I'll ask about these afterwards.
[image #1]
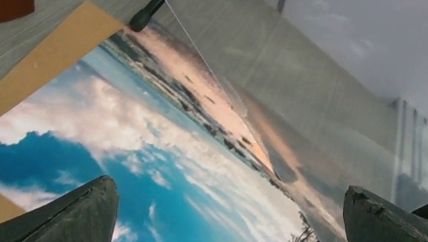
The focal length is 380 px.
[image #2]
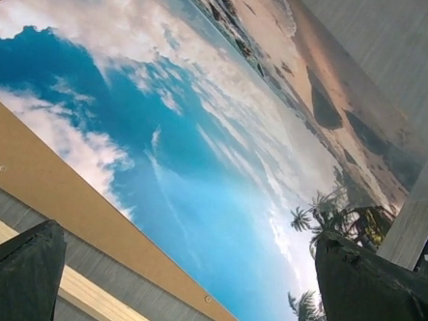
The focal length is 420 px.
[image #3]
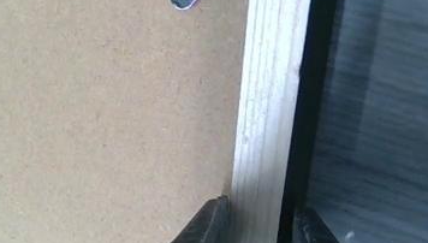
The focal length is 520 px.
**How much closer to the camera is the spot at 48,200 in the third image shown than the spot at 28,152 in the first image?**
13.2 cm

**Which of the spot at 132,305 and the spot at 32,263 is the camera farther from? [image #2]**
the spot at 132,305

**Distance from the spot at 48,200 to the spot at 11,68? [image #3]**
5.1 cm

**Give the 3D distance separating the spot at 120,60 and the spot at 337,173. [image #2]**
23.8 cm

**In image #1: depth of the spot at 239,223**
40.3 cm

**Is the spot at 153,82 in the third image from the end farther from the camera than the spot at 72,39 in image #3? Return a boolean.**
true

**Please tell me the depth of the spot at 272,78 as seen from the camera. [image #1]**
58.0 cm

